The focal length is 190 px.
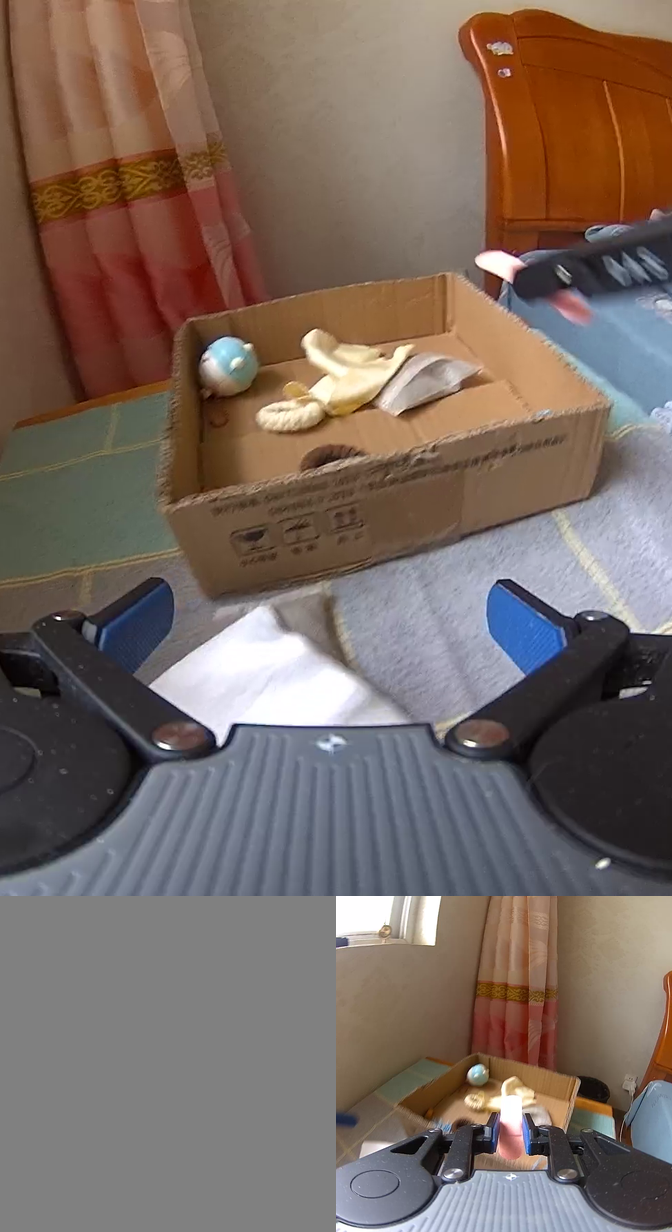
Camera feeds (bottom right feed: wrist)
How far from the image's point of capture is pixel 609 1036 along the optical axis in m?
0.998

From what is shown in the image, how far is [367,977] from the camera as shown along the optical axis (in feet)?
1.089

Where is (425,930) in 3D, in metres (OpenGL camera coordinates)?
(-0.260, 0.437, -0.478)

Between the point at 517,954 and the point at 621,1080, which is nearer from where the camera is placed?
the point at 517,954

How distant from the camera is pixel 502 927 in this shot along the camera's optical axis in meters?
0.642

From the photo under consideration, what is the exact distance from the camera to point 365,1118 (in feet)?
1.087

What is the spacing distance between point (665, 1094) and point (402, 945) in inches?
45.27

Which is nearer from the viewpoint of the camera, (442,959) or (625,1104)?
(442,959)

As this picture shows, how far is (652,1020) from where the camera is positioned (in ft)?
2.758

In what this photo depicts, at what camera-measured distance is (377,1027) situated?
408mm

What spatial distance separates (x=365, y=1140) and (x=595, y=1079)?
1177 millimetres

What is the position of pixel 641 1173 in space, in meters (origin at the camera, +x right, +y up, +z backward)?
(0.047, -0.037, -0.045)

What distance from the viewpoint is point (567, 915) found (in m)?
0.817

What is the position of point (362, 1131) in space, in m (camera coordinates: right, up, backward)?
(-0.295, -0.133, -0.298)

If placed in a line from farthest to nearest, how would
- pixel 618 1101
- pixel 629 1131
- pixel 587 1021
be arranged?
pixel 618 1101 → pixel 587 1021 → pixel 629 1131

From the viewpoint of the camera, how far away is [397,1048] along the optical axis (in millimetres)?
490

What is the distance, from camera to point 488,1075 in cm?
47.8

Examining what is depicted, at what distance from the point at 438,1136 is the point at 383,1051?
1.544 ft

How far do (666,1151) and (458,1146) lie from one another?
75.0 centimetres

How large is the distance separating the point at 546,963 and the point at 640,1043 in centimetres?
72.4

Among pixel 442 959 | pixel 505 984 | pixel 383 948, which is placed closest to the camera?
pixel 383 948

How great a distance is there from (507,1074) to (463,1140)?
37.7cm
